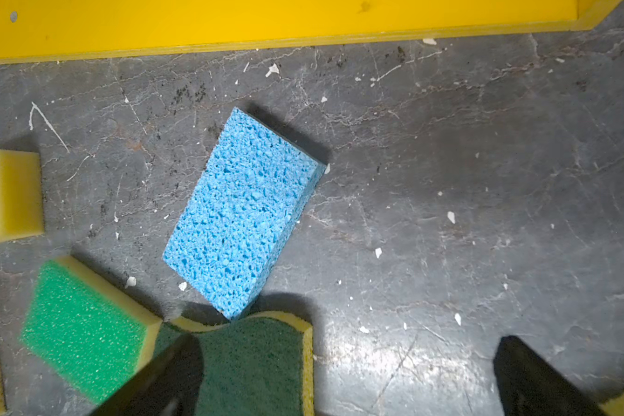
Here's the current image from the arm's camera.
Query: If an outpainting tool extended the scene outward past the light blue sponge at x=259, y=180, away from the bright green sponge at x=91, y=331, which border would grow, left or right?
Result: Right
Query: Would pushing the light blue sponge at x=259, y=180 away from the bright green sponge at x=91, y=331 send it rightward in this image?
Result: Yes
